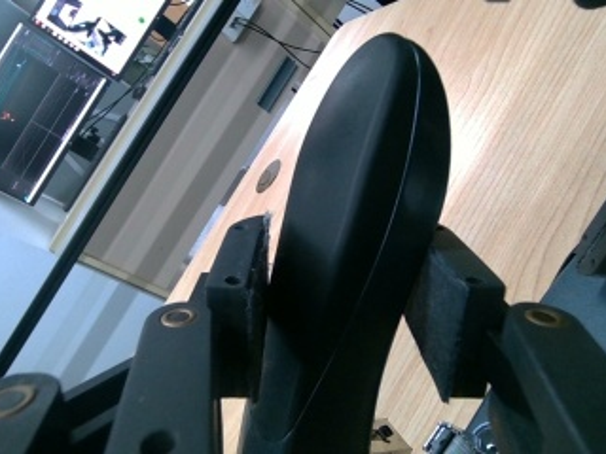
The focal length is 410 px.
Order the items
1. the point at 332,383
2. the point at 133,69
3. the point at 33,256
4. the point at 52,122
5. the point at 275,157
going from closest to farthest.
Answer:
the point at 332,383 < the point at 275,157 < the point at 33,256 < the point at 52,122 < the point at 133,69

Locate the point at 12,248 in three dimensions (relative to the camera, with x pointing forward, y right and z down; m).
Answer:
(1.274, -0.924, 0.069)

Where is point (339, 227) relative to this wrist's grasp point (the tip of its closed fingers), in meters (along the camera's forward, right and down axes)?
(-0.036, 0.000, -0.007)

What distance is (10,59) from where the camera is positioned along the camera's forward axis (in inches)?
60.45

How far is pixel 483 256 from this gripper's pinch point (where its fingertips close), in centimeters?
14.1

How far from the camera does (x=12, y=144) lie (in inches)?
62.77

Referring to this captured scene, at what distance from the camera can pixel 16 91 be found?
61.61 inches

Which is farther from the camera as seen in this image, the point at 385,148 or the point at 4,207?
the point at 4,207

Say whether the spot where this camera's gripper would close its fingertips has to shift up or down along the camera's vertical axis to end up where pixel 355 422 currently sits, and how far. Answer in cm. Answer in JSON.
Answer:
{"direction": "down", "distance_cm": 3.3}

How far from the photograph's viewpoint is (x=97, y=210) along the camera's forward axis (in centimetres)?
108.8

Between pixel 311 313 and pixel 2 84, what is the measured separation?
1.953 meters

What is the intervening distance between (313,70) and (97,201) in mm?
771

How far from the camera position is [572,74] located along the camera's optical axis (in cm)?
23.4

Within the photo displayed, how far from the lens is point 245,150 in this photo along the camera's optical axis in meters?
1.596

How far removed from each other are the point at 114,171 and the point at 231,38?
2.241 ft

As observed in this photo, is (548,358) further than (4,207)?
No

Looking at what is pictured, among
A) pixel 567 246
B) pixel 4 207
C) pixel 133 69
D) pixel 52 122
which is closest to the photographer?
pixel 567 246

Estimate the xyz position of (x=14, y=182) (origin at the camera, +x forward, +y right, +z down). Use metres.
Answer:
(1.622, -1.169, -0.180)

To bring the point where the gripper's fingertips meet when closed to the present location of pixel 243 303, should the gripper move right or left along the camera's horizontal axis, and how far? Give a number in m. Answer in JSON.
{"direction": "left", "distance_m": 0.017}

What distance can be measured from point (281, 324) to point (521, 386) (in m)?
0.046

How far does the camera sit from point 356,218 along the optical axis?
0.076 m

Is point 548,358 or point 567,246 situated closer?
point 548,358

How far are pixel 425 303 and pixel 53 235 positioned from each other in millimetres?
1675

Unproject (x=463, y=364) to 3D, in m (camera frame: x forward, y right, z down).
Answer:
(0.076, 0.029, 0.025)

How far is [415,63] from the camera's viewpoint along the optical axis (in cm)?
7.5

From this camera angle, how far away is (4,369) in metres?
1.066

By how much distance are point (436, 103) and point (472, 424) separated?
0.148m
